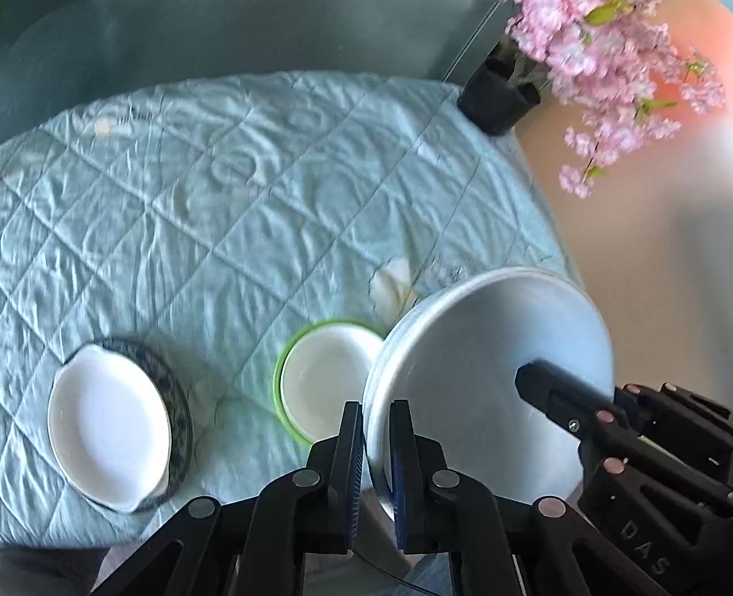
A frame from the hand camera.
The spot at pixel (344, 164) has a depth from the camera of 44 cm.
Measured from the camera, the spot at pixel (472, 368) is 14 cm away.
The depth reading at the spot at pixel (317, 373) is 32 cm.
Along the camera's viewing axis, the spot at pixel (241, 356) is 33 cm out.
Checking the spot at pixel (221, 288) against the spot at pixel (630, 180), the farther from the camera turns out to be the spot at pixel (630, 180).
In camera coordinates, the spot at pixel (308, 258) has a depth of 39 cm.
